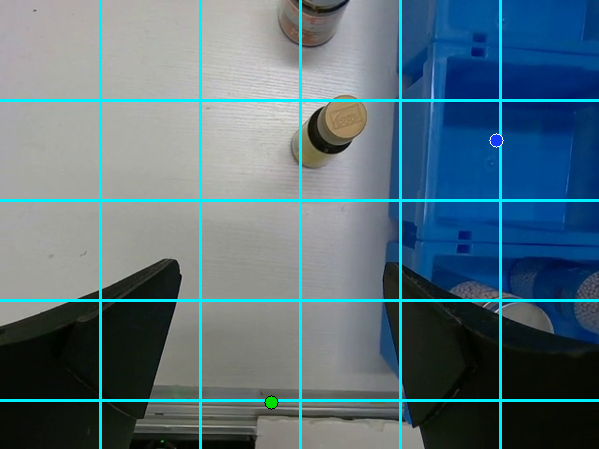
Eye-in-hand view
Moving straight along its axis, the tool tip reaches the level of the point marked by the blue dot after 244 mm.
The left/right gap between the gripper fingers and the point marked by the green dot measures 17 mm left.
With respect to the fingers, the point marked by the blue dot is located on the right.
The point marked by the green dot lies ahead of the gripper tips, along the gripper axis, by 24 mm.
